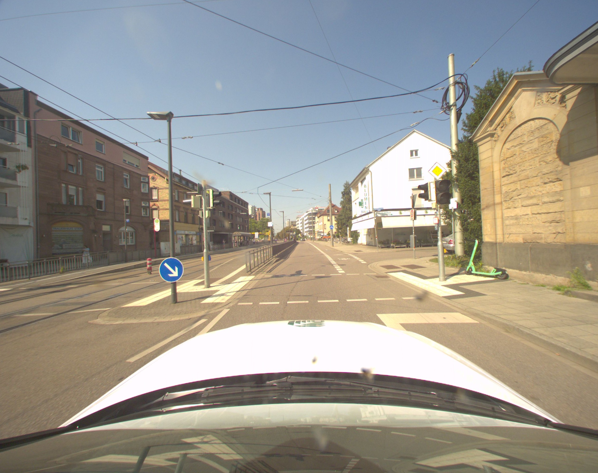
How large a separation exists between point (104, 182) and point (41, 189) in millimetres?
6741

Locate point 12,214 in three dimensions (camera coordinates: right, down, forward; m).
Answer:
(-21.65, -1.53, 16.66)

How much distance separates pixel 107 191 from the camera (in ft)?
87.4

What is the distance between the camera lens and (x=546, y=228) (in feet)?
17.7

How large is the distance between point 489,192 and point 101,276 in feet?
57.6

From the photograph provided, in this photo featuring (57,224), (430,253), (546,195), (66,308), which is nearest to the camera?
(546,195)

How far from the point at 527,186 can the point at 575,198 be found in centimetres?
121

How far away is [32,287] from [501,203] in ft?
57.8

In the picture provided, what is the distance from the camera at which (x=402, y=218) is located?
65.5 ft

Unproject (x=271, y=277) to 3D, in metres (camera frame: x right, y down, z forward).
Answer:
(-1.24, 1.61, 8.69)

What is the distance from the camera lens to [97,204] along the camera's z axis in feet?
88.4

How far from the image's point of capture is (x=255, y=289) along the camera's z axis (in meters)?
6.65

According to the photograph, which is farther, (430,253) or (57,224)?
(57,224)

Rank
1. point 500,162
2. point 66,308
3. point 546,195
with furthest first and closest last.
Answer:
point 500,162 > point 66,308 > point 546,195

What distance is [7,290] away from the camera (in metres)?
8.66

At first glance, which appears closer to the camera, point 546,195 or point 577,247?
point 577,247

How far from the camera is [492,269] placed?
6776 mm

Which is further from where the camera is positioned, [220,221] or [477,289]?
[220,221]

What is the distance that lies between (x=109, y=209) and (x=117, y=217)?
50.7 inches

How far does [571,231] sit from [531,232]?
931mm

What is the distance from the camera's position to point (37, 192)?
64.0ft

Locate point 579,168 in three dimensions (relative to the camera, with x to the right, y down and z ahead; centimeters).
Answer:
(575, -136, 466)

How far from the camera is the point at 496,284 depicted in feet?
19.6
